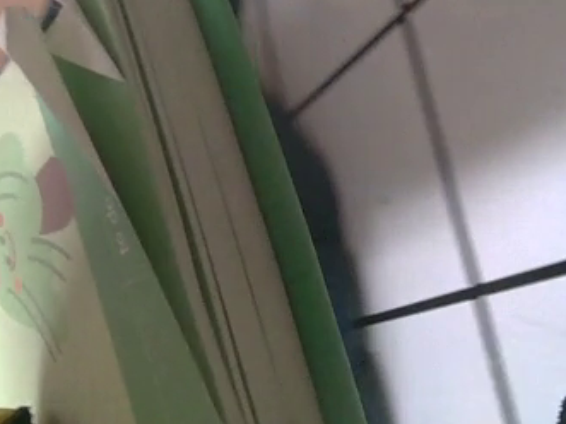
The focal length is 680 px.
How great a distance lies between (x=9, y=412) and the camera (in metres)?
0.087

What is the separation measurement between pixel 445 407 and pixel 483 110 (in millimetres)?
102

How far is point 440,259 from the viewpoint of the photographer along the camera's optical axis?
9.08 inches

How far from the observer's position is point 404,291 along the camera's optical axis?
9.84 inches

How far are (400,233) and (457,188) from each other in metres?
0.036

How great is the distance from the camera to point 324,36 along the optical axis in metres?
0.287

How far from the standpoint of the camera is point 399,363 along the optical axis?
25.6 cm

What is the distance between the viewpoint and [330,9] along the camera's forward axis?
28.1 centimetres

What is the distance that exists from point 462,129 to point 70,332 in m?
0.159

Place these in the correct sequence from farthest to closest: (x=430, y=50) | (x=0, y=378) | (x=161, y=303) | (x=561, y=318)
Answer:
(x=430, y=50), (x=561, y=318), (x=0, y=378), (x=161, y=303)

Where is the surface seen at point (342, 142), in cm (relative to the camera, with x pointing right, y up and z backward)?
(2.5, 2.9, -28.0)

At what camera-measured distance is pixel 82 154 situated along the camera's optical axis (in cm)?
8.2

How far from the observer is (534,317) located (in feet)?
0.642

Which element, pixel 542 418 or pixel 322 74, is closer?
pixel 542 418

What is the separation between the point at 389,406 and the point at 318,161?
10.6 cm

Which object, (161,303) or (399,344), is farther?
(399,344)

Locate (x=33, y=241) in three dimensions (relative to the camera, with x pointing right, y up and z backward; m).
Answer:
(-0.034, -0.004, -0.093)

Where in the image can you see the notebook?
(199, 288)
